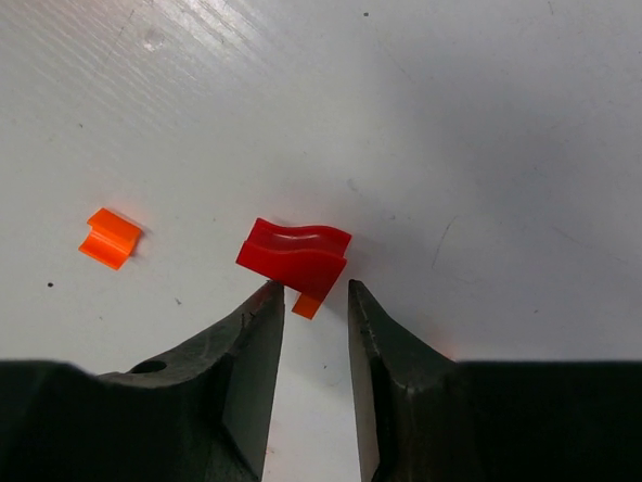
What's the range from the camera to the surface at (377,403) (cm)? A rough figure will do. Depth: 6cm.
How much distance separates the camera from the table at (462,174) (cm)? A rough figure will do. Roughly 13cm.
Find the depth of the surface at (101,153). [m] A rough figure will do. Roughly 0.14m from the viewpoint.
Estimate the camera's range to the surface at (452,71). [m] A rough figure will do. The camera is 0.11m from the surface at (452,71).
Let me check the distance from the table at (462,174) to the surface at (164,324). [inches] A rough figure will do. Approximately 5in.
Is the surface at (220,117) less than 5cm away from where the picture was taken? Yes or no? No.
